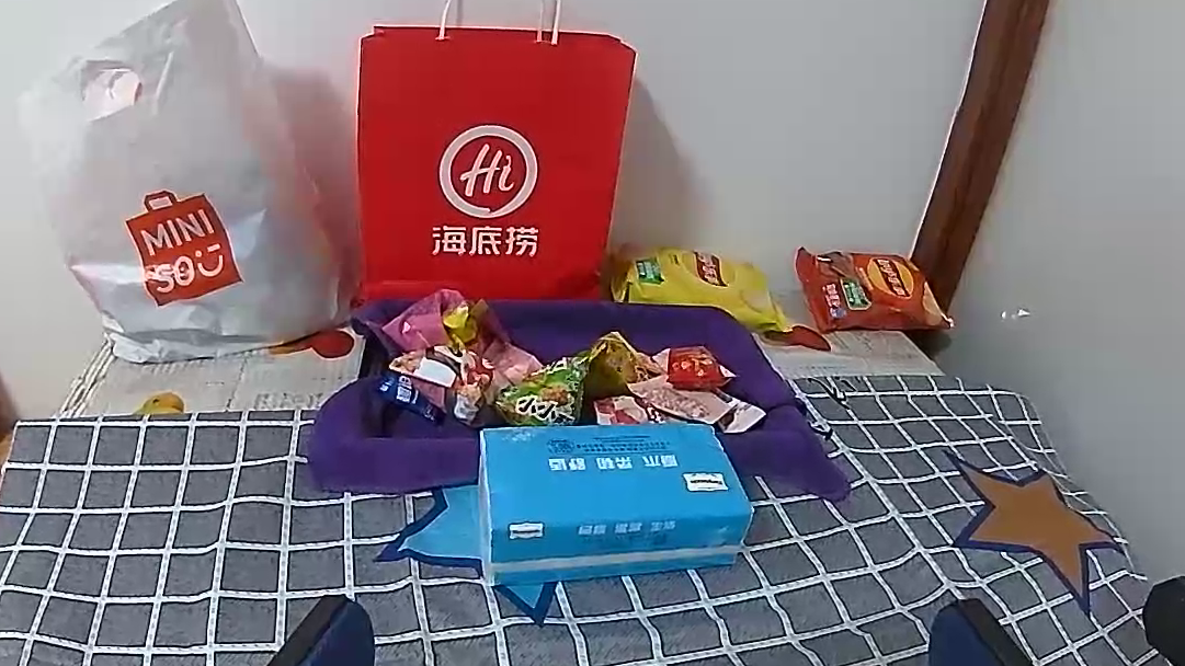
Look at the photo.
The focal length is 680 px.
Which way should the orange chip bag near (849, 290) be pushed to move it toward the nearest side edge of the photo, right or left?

right

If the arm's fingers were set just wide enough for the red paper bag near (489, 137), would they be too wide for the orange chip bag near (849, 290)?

yes

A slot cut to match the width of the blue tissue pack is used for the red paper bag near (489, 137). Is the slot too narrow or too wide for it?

too narrow

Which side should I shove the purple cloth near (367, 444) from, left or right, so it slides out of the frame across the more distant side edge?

left

